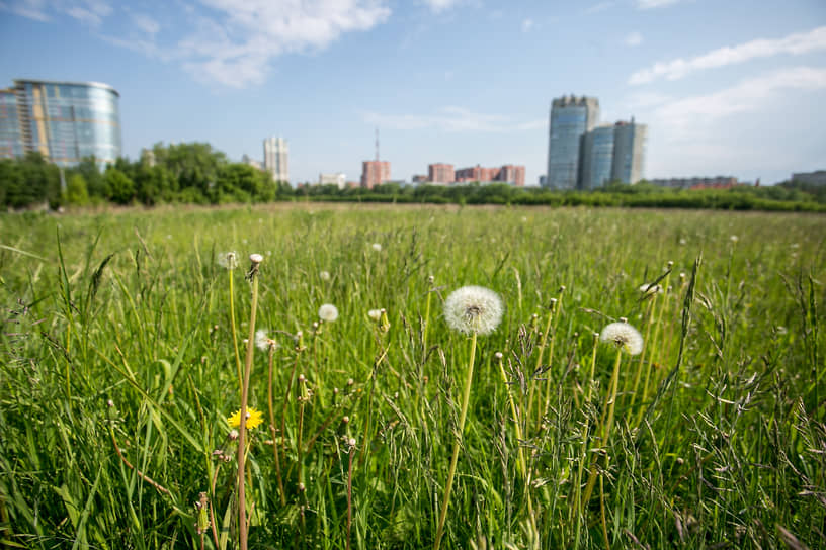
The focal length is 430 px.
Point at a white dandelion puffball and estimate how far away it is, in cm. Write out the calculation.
Location: (473, 309)
Edge pixels: (444, 308), (501, 311)
Apparent span = √((501 − 444)² + (311 − 308)²) = 57 px
True span ≈ 4.7 cm
Depth = focal length × true span ÷ apparent span = 430 × 4.7 ÷ 57 = 35.5 cm
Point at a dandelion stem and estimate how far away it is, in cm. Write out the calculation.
Location: (273, 426)
Edge pixels: (269, 347), (281, 505)
Apparent span = √((281 − 269)² + (505 − 347)²) = 158 px
True span ≈ 13.7 cm
Depth = focal length × true span ÷ apparent span = 430 × 13.7 ÷ 158 = 37.3 cm
